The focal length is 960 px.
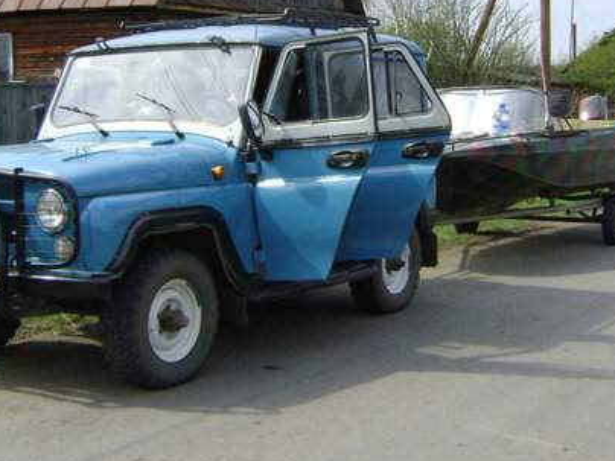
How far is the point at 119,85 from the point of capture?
6953 mm

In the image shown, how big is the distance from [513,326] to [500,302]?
95cm

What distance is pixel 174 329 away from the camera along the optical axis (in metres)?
5.81

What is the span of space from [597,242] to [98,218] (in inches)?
333

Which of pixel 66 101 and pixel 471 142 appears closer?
pixel 66 101

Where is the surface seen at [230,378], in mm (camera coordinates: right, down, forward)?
(-480, 923, 6089)

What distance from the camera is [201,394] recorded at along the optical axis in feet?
18.8

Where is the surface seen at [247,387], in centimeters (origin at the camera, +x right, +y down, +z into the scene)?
(-36, 95, 589)

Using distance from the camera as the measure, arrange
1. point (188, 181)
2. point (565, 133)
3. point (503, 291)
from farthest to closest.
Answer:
1. point (565, 133)
2. point (503, 291)
3. point (188, 181)

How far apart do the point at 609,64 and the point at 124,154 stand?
90.6ft

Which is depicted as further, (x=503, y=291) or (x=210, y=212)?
(x=503, y=291)

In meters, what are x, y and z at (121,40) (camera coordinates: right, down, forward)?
(-1.42, -1.45, 7.25)

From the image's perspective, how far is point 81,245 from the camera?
5.29 metres

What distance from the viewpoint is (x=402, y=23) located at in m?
21.4

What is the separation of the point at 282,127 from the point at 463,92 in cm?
612

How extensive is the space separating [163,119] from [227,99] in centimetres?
47

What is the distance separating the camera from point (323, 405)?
18.1 feet

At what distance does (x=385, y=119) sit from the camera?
6711 mm

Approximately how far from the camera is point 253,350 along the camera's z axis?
680 centimetres

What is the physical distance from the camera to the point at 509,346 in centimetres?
685

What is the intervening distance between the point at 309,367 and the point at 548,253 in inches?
225

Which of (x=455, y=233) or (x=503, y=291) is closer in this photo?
(x=503, y=291)

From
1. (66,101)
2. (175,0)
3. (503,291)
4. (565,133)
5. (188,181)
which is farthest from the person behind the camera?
(175,0)
